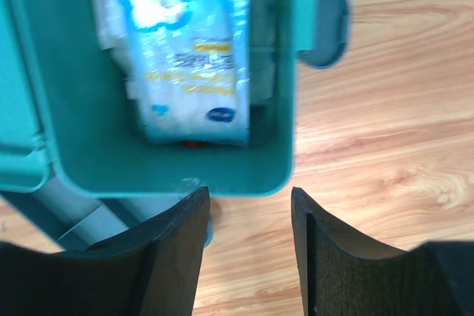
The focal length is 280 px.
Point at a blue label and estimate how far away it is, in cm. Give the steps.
Pixel: (221, 114)
Edge pixels: (206, 114), (234, 114)
Apparent size = 234 - 206 = 28 px
Real size ~ 2.4 cm
Depth = focal length * real size / apparent size = 280 * 2.4 / 28 = 24.0 cm
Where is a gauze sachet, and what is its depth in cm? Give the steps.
Pixel: (186, 36)
Edge pixels: (131, 73), (248, 73)
Apparent size = 248 - 131 = 117 px
Real size ~ 8.9 cm
Depth = focal length * real size / apparent size = 280 * 8.9 / 117 = 21.3 cm
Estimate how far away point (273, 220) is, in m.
0.343
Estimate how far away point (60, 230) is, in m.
0.330
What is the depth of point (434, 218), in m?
0.346
